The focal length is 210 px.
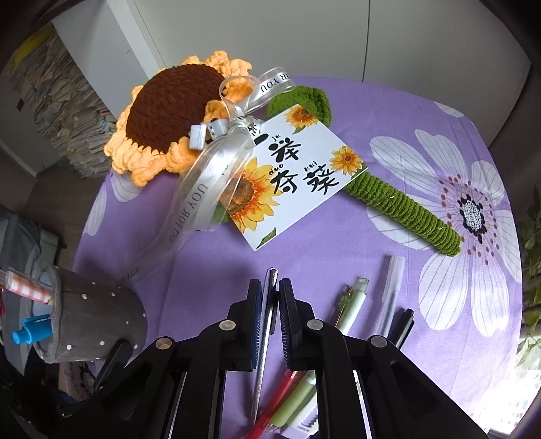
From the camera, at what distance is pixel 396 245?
14.8 centimetres

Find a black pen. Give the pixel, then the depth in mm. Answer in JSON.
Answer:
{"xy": [404, 324], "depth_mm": 118}

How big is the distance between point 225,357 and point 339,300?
4.02 inches

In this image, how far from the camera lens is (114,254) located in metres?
0.185

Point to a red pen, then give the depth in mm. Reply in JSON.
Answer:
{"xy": [280, 402], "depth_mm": 111}

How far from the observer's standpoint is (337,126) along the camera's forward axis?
202 mm

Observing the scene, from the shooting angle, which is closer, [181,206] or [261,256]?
[181,206]

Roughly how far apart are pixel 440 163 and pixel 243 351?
257 mm

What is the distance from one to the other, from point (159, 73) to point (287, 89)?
0.150 meters

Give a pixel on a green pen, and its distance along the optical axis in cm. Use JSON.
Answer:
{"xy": [351, 307], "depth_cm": 12.9}

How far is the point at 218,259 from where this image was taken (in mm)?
166

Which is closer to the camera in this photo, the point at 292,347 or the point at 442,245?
the point at 292,347

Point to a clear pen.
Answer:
(392, 283)

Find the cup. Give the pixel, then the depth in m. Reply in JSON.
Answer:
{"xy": [101, 324], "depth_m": 0.097}

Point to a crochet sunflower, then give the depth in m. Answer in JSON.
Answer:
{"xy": [168, 111], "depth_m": 0.163}

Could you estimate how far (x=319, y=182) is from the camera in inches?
5.87

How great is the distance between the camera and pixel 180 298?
0.517 ft

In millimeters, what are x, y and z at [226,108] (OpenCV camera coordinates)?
(-38, -109, 160)

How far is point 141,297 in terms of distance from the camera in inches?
6.38

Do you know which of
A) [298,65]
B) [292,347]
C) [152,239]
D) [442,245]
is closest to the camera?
[292,347]

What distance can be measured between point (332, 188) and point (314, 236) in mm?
40

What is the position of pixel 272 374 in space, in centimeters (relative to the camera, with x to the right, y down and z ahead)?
(0.3, 10.5, 12.6)

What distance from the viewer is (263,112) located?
0.179 metres
